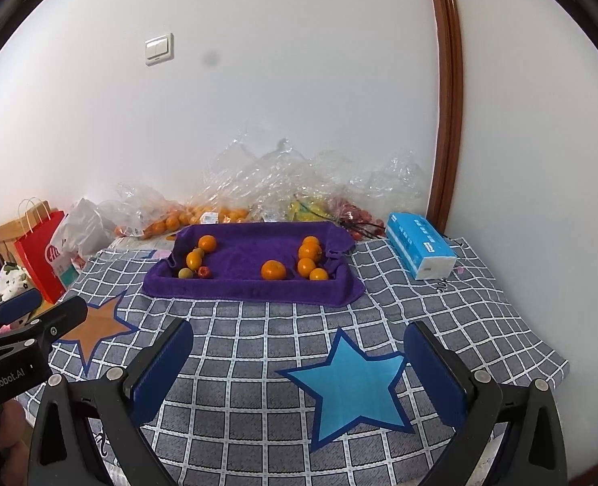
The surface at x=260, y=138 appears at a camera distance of 60.2 centimeters.
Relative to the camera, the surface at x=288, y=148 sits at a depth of 61.8 centimeters.
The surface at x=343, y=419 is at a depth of 21.9 centimeters.
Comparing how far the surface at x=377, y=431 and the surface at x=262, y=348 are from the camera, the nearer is the surface at x=377, y=431.
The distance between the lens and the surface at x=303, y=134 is 60.2 centimeters.
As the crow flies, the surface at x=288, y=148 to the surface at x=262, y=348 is 49.5 centimeters.
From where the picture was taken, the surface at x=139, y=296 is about 37.4 centimeters away.
